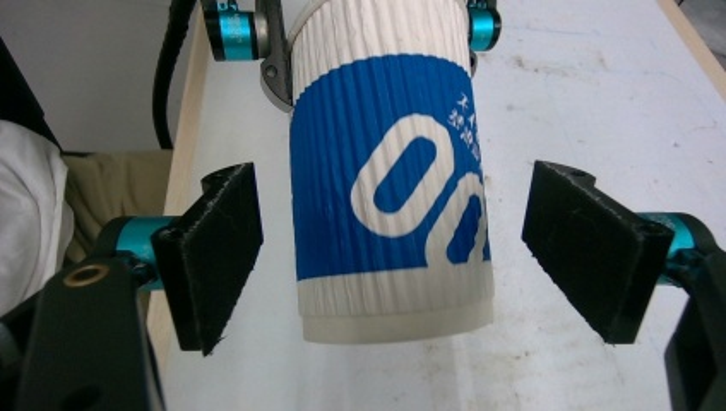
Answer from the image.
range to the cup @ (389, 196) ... 8.2 cm.
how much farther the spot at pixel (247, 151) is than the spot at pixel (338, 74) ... 15.7 cm.
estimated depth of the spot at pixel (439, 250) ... 8.1 cm.
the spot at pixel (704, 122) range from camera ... 36.3 cm.
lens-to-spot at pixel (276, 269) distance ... 22.4 cm.
